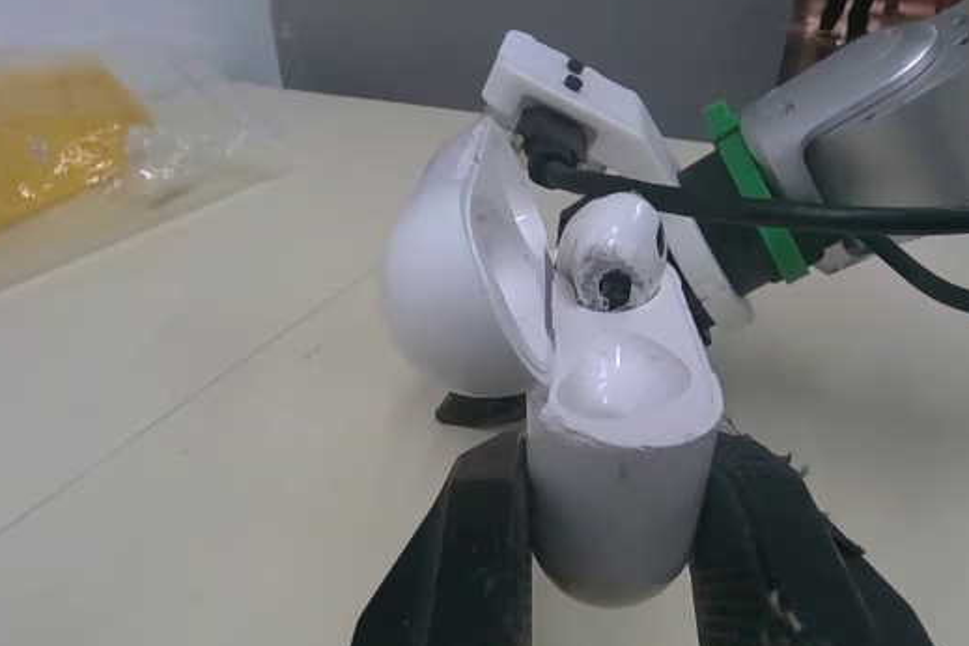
Relative to the camera, the earbud sits at a depth of nine centimetres.
